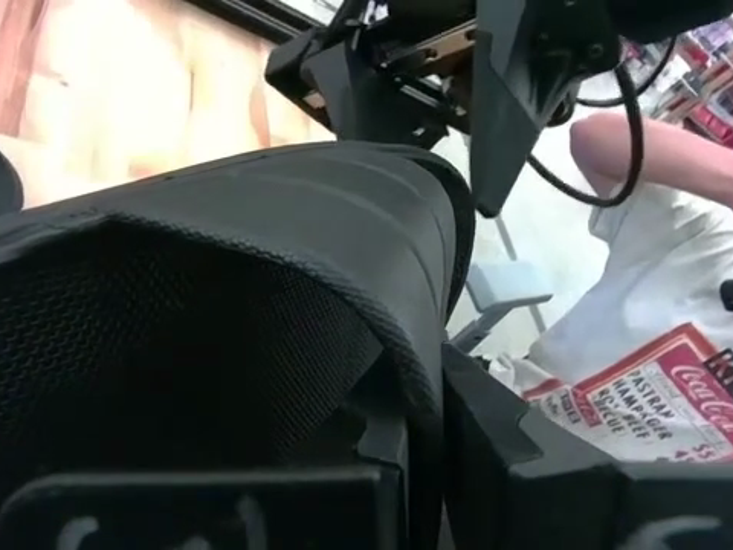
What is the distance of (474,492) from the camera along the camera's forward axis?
2.66 inches

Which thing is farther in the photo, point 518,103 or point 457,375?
point 518,103

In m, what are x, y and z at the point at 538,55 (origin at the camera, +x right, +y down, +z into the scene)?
(0.061, -0.078, 0.175)

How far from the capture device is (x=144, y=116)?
1.487ft

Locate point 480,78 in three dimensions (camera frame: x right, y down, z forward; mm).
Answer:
(36, -62, 156)

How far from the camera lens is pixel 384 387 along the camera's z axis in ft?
0.266

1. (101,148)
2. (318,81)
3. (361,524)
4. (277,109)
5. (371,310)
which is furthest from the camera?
(277,109)

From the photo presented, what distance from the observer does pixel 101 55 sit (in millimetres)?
466

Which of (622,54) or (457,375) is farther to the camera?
(622,54)

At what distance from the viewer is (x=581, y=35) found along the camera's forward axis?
17.0 centimetres

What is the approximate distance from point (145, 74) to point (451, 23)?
1.293 ft

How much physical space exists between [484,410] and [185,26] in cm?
62.6

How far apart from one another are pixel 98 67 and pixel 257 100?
0.166 m

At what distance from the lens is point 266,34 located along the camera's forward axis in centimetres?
64.4

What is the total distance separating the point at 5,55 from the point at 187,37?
0.203 m

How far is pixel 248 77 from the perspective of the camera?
58.4 centimetres

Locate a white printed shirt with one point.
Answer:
(674, 381)

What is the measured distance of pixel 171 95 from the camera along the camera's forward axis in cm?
49.2
